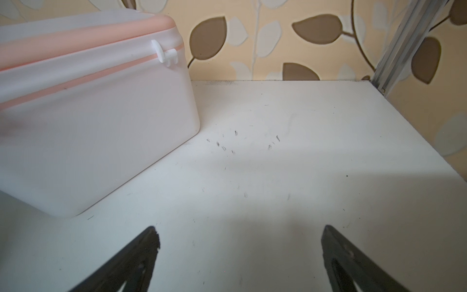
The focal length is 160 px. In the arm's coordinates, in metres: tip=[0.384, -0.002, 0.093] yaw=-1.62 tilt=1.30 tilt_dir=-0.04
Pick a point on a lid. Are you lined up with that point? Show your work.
Lid: pixel (68, 35)
Where the gripper would land if it went straight down: (241, 273)
Gap right in the image ~ -0.138 m
Gap up in the image ~ 0.118 m
Image right, in the arm's axes = (cos(yaw), sin(yaw)) = (cos(-1.62), sin(-1.62)) = (-0.049, -0.999)
Image up, in the arm's axes = (-sin(yaw), cos(yaw)) = (0.999, -0.049)
Move = gap right * image right + gap up * image up = -0.138 * (-0.049, -0.999) + 0.118 * (0.999, -0.049) = (0.125, 0.132) m
Goal = tip + move = (0.384, -0.002) + (0.125, 0.132) = (0.509, 0.130) m
Length of the move = sqrt(0.125**2 + 0.132**2) = 0.182 m
Lined up (within 0.02 m)? 0.182 >= 0.02, so no
